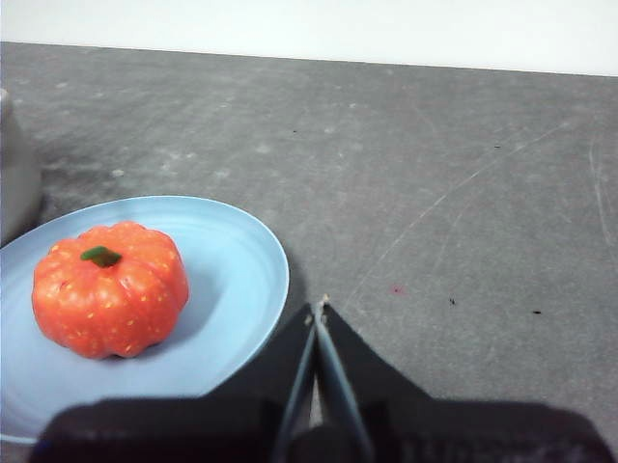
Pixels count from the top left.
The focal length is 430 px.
Input: What's the distance between the spot at pixel (366, 231) and the spot at pixel (214, 272)? [m]
Output: About 0.125 meters.
Input: What's the distance between the spot at pixel (287, 150) and the spot at pixel (52, 15)? [m]
Output: About 0.622 meters.
Input: What's the distance between the spot at pixel (340, 35) and the spot at pixel (395, 82)? [m]
Output: About 0.144 meters.
Input: How far from the camera would you say the spot at pixel (395, 82) is? [m]
Output: About 0.646 meters.
Input: Compute the depth of the spot at pixel (340, 35) in camera coordinates. [m]
Output: About 0.714 meters.
